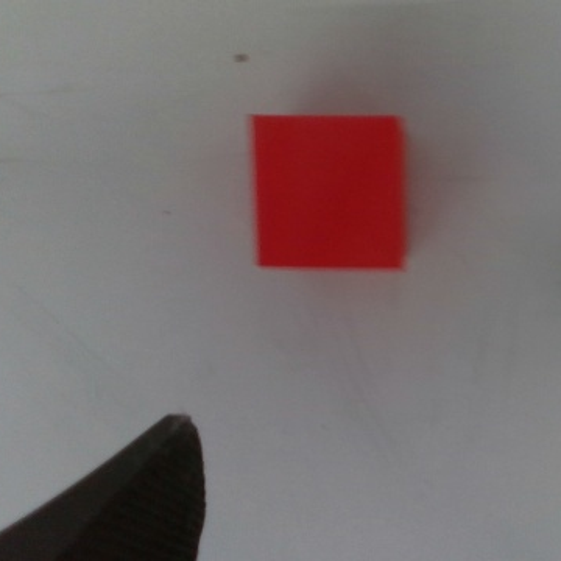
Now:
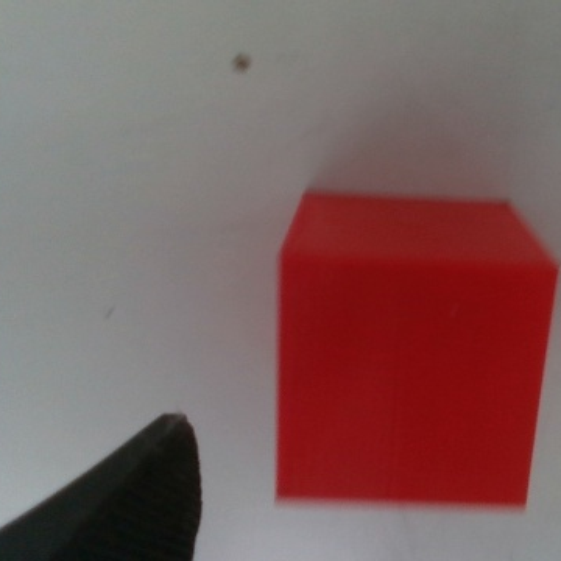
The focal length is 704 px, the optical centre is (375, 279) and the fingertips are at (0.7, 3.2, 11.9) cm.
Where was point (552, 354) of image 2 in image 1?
[446, 232]
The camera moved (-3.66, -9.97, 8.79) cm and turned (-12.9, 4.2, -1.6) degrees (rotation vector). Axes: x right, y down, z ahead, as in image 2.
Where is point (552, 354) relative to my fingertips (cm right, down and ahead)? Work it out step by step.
Match in image 1: (446, 232)
Lens distortion: small
Without the rotation = (446, 232) rotated by (12.9, -4.2, 1.6) degrees = (399, 70)
Shift in y = 70 − 354 = -284 px
Pixels from centre = 70 − 279 = -209 px
Depth = (focal length × move down − pixels from centre × move ahead) ÷ shift = (704 × (-9.97) − (-209) × 8.79) ÷ (-284) = (-7018.88 − (-1837.11)) ÷ (-284) = -5181.77 ÷ (-284) = 18.2 cm
Right of the camera = (x − centre x) × depth ÷ focal length = (552 − 375) × 18.2 ÷ 704 = 4.6 cm
Down from the camera = (y − centre y) × depth ÷ focal length = (354 − 279) × 18.2 ÷ 704 = 1.9 cm
From the fingertips = (right, down, depth) − fingertips = (4.6, 1.9, 18.2) − (0.7, 3.2, 11.9) = (3.9, -1.3, 6.3) cm
Between the fingers? no
